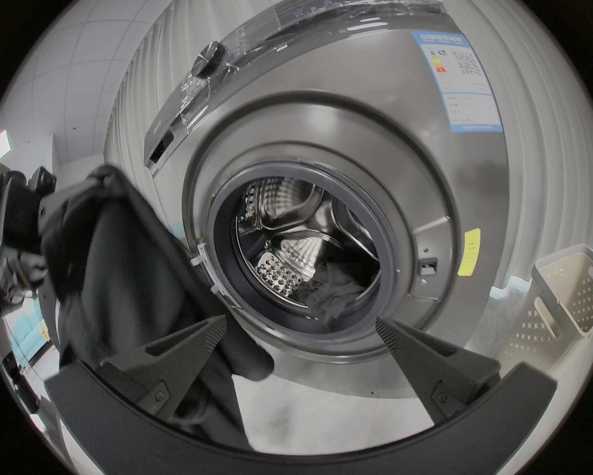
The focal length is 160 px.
In camera coordinates, the spot at pixel (214, 129) has a depth of 180 millimeters.
The spot at pixel (421, 220) lies at roughly 138 millimeters from the camera.
Relative to the camera, the drum at (297, 248) sits at a depth of 581 millimeters.
The image puts the spot at pixel (352, 162) at a depth of 148 millimeters.
Between the spot at pixel (251, 243) and the spot at pixel (243, 304), the one closer to the camera is the spot at pixel (243, 304).
In this image, the depth of the spot at pixel (172, 210) is roughly 301 millimeters.
